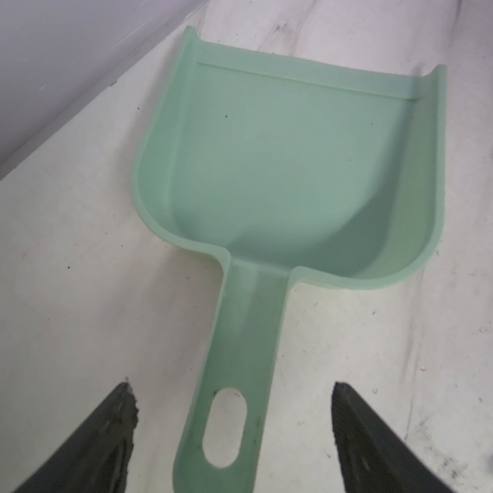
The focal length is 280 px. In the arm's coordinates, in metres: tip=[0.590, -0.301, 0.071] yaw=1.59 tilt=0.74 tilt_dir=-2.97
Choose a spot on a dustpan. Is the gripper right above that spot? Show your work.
Dustpan: pixel (288, 170)
Spot straight below the gripper: (236, 398)
Offset right in the image ≈ 0.026 m
Offset up in the image ≈ 0.101 m
Image right, in the arm's axes = (cos(yaw), sin(yaw)) = (cos(1.59), sin(1.59)) = (-0.019, 1.000)
Image up, in the arm's axes = (-sin(yaw), cos(yaw)) = (-1.000, -0.019)
Move = offset right · image right + offset up · image up = 0.026 · (-0.019, 1.000) + 0.101 · (-1.000, -0.019) = (-0.101, 0.024) m
Target = tip + move = (0.590, -0.301) + (-0.101, 0.024) = (0.489, -0.277) m
Distance to move = √((-0.101)² + 0.024²) = 0.104 m
Lined up (within 0.02 m)? 0.104 ≥ 0.02, so no
